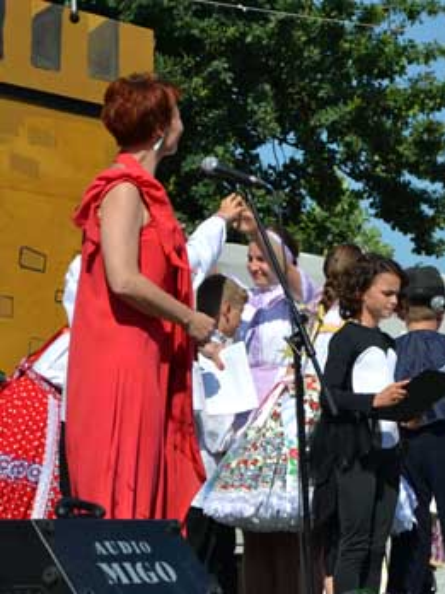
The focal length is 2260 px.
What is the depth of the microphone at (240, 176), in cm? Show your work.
Edges: (203, 158), (271, 190)
Actual size across the view ≈ 24.7 cm
Size in the image = sqrt((271 - 203)^2 + (190 - 158)^2) = 75 px
Depth = focal length * actual size / size in the image = 2260 * 24.7 / 75 = 744.3 cm
